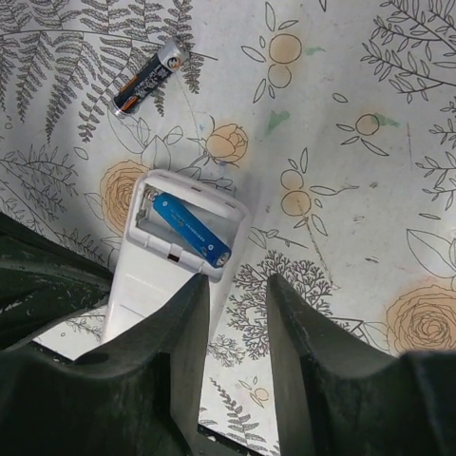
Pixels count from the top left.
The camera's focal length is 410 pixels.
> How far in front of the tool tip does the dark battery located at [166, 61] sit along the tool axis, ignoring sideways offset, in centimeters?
7.7 centimeters
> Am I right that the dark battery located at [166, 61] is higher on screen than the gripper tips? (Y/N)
Y
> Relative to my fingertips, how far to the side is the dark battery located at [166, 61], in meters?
Left: 0.029 meters
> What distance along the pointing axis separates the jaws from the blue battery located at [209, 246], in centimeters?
2.4 centimeters
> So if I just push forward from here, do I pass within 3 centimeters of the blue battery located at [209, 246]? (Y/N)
Y
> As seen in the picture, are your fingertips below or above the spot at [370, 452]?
Above
